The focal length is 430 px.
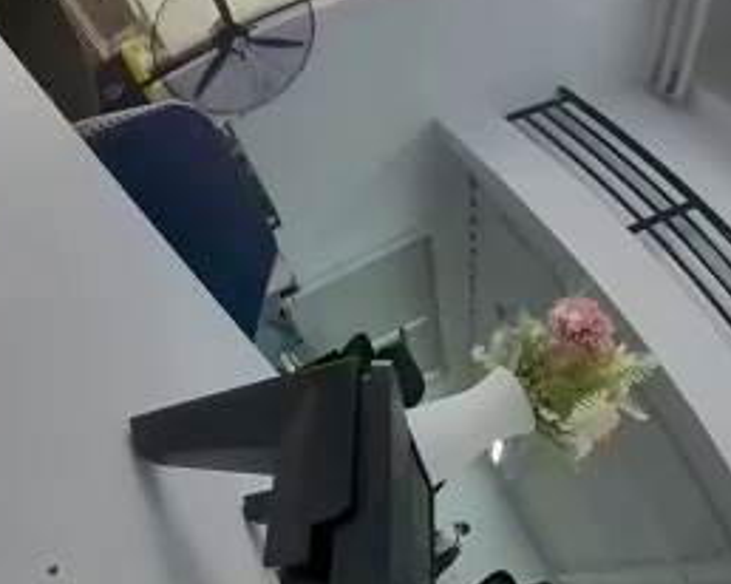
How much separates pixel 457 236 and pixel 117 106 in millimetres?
3380

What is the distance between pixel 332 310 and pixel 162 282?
4.431m

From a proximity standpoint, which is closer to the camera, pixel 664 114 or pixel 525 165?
pixel 525 165

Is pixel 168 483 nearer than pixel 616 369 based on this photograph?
Yes

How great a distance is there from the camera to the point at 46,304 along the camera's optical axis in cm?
15.1

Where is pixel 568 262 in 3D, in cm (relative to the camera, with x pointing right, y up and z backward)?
(129.9, 24.0, -271.7)

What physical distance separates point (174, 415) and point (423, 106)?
3.768m

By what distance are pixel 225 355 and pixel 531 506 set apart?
579.5cm

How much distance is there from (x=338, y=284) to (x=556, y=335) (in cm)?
413.6

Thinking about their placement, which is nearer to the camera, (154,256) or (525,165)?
(154,256)

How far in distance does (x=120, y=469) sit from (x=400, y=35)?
3.549 metres

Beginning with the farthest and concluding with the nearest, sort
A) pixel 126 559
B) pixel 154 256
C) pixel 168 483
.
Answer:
1. pixel 154 256
2. pixel 168 483
3. pixel 126 559

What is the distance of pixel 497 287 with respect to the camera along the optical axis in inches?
179.51

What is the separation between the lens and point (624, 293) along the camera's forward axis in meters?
2.391

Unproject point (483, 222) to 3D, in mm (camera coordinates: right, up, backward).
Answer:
(1133, 703, -4263)

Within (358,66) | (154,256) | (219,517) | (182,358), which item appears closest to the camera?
(219,517)

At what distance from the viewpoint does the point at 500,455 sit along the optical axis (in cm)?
529.0

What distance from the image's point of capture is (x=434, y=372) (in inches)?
257.84

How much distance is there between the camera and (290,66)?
7.290ft

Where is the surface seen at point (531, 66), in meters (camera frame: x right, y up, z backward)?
(1.372, 1.986, -3.604)

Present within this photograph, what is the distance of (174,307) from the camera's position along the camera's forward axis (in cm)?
30.0

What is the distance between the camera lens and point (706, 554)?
2128 mm

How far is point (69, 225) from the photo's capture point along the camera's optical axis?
0.205 m
